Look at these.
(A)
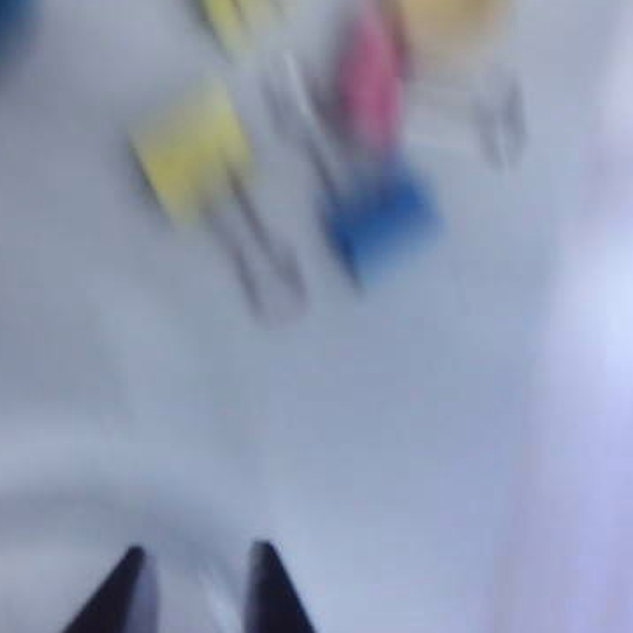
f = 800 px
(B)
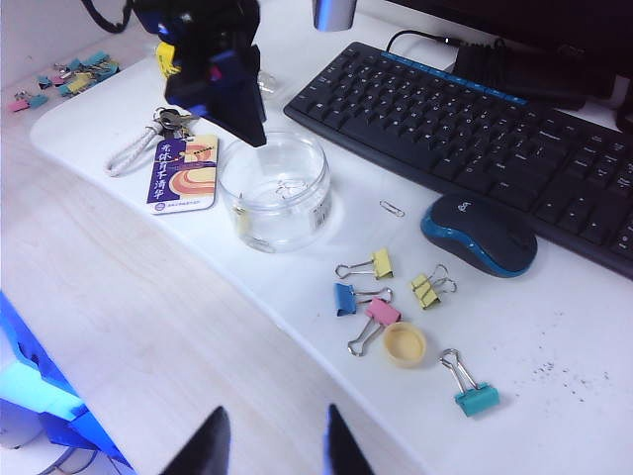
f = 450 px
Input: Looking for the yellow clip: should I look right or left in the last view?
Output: right
